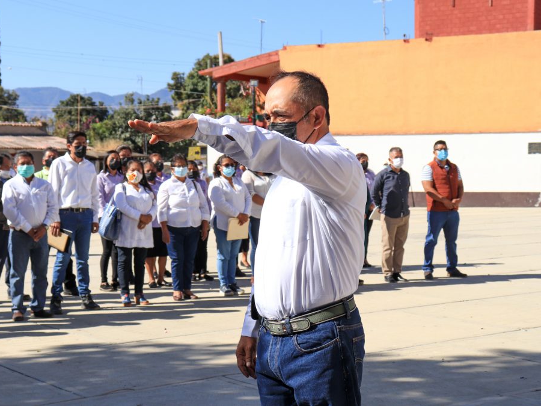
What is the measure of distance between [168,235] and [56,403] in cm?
478

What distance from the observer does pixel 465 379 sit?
6136 millimetres

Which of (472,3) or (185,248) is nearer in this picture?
(185,248)

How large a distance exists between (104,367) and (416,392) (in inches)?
103

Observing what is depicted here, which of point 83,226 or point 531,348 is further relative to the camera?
point 83,226

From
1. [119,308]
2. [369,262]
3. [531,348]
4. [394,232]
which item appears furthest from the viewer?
[369,262]

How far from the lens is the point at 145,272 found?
13.5 meters

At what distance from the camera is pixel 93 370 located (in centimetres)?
648

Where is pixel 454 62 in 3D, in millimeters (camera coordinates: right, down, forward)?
(7164, -5472, 30558)

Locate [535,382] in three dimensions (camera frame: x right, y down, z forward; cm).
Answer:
(203, 138, 605)

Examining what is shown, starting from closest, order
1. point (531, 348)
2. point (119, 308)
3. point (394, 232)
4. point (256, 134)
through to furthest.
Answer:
point (256, 134), point (531, 348), point (119, 308), point (394, 232)

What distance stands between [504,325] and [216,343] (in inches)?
120

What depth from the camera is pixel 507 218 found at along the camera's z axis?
2341 cm

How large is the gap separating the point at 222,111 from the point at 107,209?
2805 cm

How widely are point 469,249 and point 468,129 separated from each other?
1561 cm

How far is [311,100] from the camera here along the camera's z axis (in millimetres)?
3074

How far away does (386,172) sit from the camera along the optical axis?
1206 centimetres

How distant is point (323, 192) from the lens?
113 inches

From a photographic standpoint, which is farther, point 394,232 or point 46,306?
point 394,232

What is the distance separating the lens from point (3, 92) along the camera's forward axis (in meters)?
70.8

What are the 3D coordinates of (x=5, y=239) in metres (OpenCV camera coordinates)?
(-3.45, 0.48, 10.08)

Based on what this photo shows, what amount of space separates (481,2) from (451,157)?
771cm

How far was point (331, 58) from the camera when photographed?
3261 centimetres
